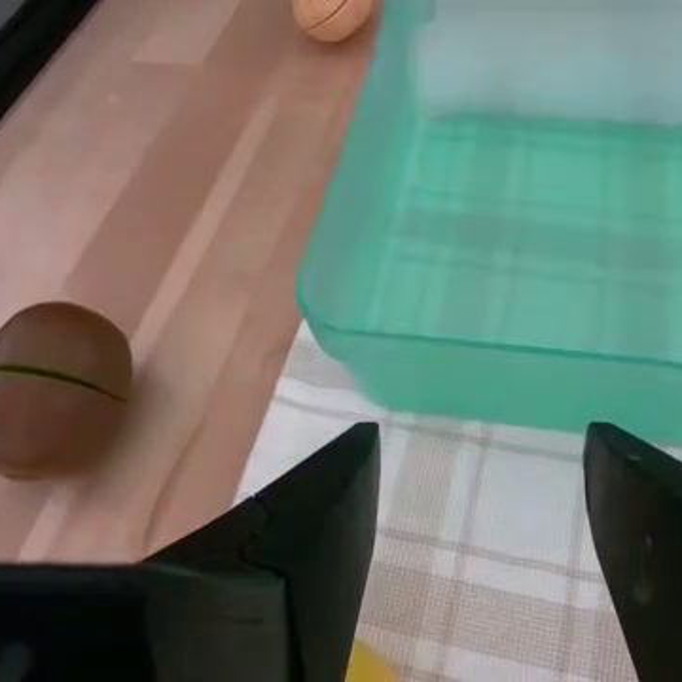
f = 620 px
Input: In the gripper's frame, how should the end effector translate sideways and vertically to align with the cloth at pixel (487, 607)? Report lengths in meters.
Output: right by 0.011 and down by 0.091
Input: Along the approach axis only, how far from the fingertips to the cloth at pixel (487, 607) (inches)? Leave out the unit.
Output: 2.4
